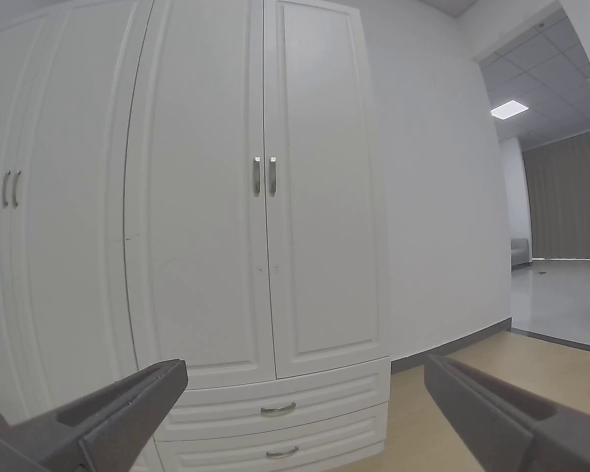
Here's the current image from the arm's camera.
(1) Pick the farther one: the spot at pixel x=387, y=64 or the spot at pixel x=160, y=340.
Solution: The spot at pixel x=387, y=64
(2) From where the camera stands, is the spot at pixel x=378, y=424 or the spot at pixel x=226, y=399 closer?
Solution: The spot at pixel x=226, y=399
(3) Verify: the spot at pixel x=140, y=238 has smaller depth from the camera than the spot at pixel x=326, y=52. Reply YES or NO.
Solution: YES
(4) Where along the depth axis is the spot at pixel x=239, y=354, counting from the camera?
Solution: 27.3 inches
